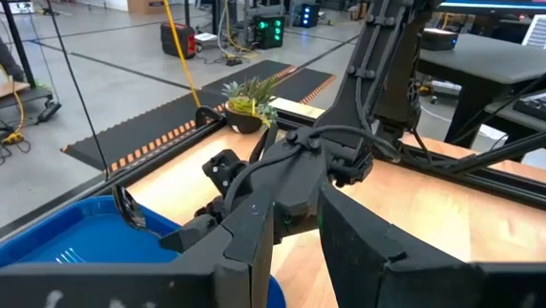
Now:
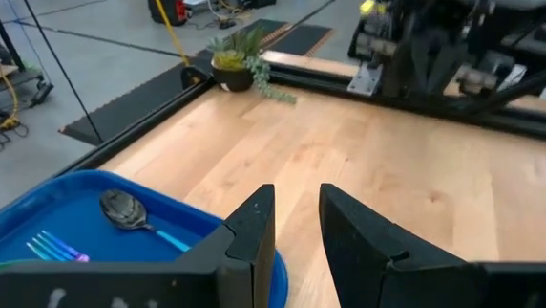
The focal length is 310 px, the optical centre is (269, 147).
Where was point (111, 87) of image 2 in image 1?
[117, 111]
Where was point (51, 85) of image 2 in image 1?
[58, 104]
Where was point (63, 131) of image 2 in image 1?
[65, 150]
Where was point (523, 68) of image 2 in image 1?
[503, 135]
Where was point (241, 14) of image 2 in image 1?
[247, 54]
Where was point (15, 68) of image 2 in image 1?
[27, 85]
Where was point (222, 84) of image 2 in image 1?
[233, 126]
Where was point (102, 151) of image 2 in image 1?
[121, 180]
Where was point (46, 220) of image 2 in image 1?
[69, 239]
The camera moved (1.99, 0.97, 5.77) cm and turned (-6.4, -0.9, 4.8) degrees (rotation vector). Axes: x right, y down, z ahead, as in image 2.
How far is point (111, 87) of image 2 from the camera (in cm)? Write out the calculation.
Same point in image 1: (117, 111)
Lens distortion: small
Without the rotation = (117, 111) rotated by (6.4, 0.9, -4.8) degrees = (117, 89)
Disparity in x = 117 − 111 = 6 px, too small to triangulate
Estimated depth ≈ 254.5 cm
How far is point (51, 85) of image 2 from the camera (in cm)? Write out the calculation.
Same point in image 1: (58, 104)
Lens distortion: small
Without the rotation = (58, 104) rotated by (6.4, 0.9, -4.8) degrees = (57, 87)
Disparity in x = 57 − 51 = 6 px, too small to triangulate
Estimated depth ≈ 248.6 cm
